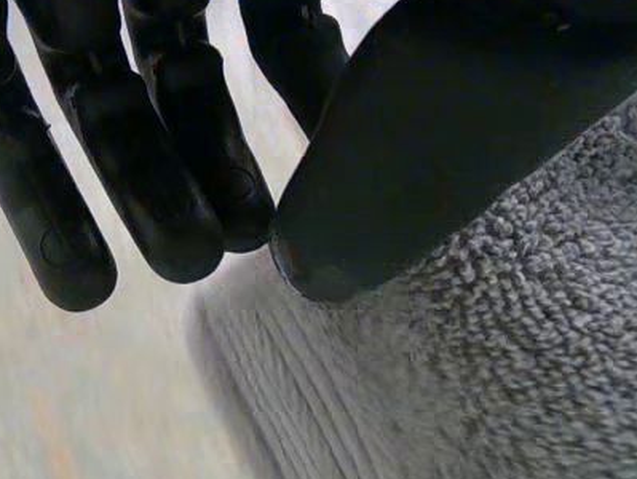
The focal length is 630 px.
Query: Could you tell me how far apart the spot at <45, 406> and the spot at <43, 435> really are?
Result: Roughly 2.3 cm.
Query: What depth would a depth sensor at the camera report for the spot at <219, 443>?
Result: Roughly 51.7 cm from the viewpoint.
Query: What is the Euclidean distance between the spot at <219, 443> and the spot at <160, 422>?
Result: My estimate is 5.3 cm.
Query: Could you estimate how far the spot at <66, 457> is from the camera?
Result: 48.1 cm, roughly.
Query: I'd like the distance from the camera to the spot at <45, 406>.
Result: Close to 48.9 cm.
